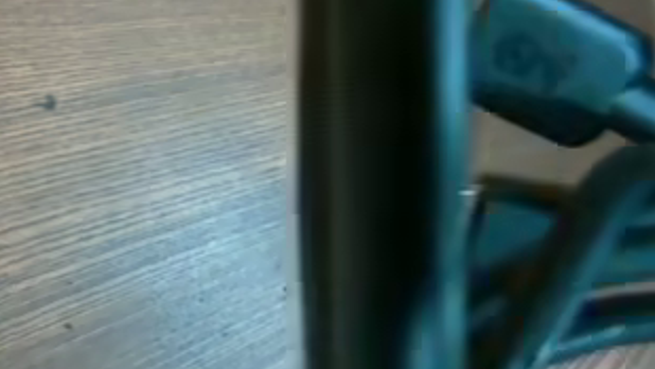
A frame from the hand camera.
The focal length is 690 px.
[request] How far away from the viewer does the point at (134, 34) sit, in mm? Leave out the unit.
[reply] 302
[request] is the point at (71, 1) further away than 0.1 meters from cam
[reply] yes
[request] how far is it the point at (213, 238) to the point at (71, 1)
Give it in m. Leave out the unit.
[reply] 0.115
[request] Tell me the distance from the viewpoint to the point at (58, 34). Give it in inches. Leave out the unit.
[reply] 10.9
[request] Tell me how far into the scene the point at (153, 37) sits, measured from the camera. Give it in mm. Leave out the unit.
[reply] 310
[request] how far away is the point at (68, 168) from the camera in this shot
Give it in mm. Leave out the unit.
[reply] 265
